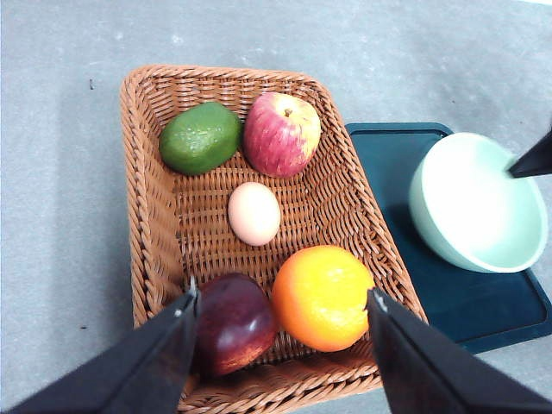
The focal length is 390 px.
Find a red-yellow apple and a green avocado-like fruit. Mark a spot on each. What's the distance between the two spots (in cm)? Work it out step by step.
Red-yellow apple: pixel (282, 122), depth ≈ 33.6 cm
Green avocado-like fruit: pixel (200, 138), depth ≈ 32.9 cm
Offset in the image plane ≈ 7.0 cm
Depth offset = 33.6 − 32.9 = 0.7 cm
Total distance = √(offset in the image plane² + depth offset²) = √(7.0² + 0.7²) = 7.0 cm
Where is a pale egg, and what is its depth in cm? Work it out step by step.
Pixel: (254, 207)
Edge pixels: (254, 182), (254, 245)
Size in pixels = 245 − 182 = 63 px
Physical size ≈ 5.5 cm
Depth = focal length × physical size / size in pixels = 390 × 5.5 / 63 = 34.0 cm
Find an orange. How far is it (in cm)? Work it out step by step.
Pixel: (323, 284)
Edge pixels: (314, 348), (329, 246)
Size in pixels = √((329 − 314)² + (348 − 246)²) = 103 px
Physical size ≈ 7.3 cm
Depth = focal length × physical size / size in pixels = 390 × 7.3 / 103 = 27.6 cm
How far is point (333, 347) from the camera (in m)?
0.274
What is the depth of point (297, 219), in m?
0.372
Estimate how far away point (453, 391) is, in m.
0.074
